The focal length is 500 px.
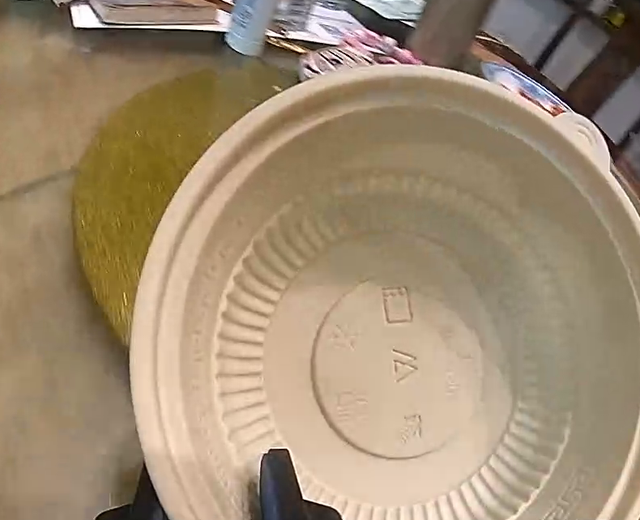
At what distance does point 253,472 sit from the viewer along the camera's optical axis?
0.400ft

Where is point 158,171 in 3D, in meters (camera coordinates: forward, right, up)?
(0.268, -0.088, 0.052)

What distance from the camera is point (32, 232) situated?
0.236 m

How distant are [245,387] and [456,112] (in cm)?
9.7

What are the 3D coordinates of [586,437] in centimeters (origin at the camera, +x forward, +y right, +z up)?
(13.1, 8.4, -4.9)

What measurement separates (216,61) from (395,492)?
34.5 cm

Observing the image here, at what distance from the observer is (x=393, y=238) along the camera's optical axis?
156mm

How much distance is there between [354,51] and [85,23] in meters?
0.226

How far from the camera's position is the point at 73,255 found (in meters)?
0.236

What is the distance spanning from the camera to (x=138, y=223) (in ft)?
0.783

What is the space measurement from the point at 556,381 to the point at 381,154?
0.292 feet

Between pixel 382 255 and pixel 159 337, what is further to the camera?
pixel 382 255

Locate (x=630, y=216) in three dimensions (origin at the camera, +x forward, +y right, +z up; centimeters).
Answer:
(12.3, 9.0, 1.6)

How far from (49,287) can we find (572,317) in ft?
0.744

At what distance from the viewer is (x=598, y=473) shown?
0.121 meters

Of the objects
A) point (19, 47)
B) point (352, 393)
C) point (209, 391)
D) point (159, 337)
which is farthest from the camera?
point (19, 47)

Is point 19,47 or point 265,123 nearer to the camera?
point 265,123

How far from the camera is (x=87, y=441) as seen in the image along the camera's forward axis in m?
0.181

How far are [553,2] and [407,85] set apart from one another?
5.330ft

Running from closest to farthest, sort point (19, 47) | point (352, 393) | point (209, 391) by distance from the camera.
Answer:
point (209, 391) → point (352, 393) → point (19, 47)

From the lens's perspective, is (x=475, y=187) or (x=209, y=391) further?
(x=475, y=187)

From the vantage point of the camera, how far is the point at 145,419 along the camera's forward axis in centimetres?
8.9

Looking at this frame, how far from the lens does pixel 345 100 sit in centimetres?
12.4
